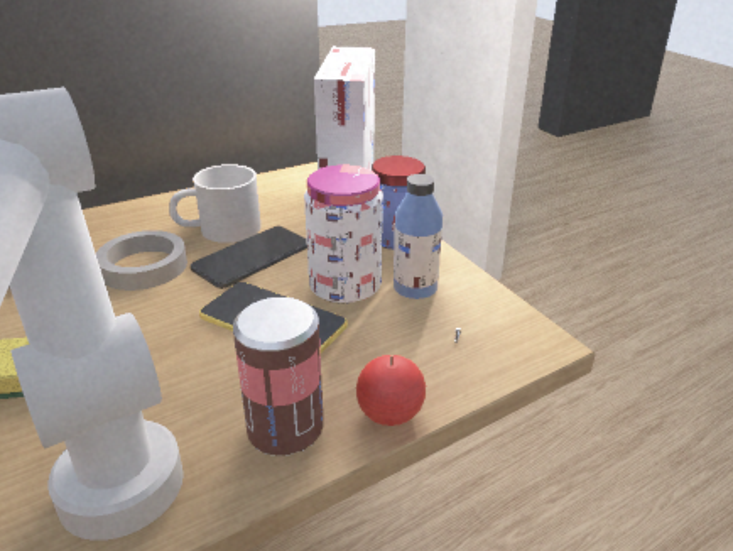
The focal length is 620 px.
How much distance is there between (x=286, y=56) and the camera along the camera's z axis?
1012 millimetres

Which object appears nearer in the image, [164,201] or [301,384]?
[301,384]

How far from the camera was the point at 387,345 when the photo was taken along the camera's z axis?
0.655m

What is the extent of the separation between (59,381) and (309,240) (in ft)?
1.074

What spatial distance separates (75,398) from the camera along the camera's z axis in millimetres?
412

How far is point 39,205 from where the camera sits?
1.271ft

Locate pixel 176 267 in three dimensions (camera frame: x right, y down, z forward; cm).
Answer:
(-22.5, -1.0, 76.2)

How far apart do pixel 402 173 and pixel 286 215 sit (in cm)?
21.3

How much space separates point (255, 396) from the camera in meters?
0.500

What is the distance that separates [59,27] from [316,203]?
0.473 metres

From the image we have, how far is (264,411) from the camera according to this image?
1.658ft

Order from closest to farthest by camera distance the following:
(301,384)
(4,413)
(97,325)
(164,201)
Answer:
1. (97,325)
2. (301,384)
3. (4,413)
4. (164,201)

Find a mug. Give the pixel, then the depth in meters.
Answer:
(223, 205), 0.805 meters

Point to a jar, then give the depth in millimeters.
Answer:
(343, 232), 660 millimeters

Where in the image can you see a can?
(279, 374)

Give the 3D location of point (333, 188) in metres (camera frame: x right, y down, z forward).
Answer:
(-0.034, -0.092, 0.652)

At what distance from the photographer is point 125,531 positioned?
1.550 ft

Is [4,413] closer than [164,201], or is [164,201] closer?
[4,413]

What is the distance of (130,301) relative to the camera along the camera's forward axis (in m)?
0.725

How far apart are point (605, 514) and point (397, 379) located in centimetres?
91.8
